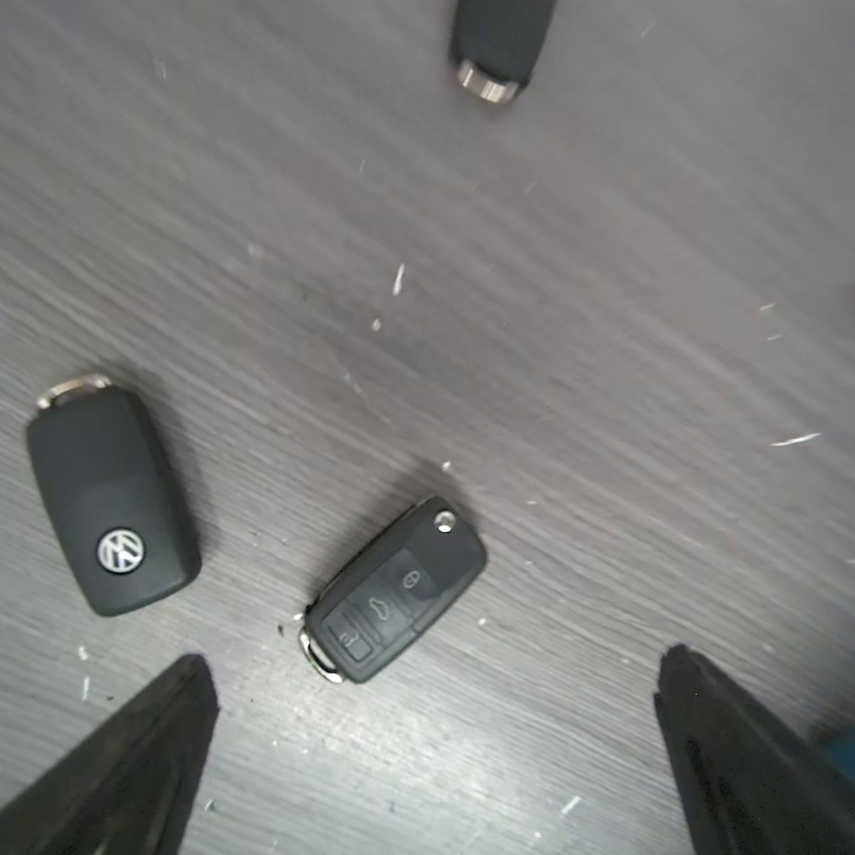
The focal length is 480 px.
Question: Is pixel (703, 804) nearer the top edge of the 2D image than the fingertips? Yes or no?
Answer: No.

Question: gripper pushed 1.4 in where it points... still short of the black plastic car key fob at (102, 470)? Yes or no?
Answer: Yes.

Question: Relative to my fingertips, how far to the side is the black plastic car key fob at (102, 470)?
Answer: Seen from the wrist camera, the black plastic car key fob at (102, 470) is offset from the fingertips by 3.8 in left.

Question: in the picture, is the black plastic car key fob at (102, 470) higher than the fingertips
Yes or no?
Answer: Yes.

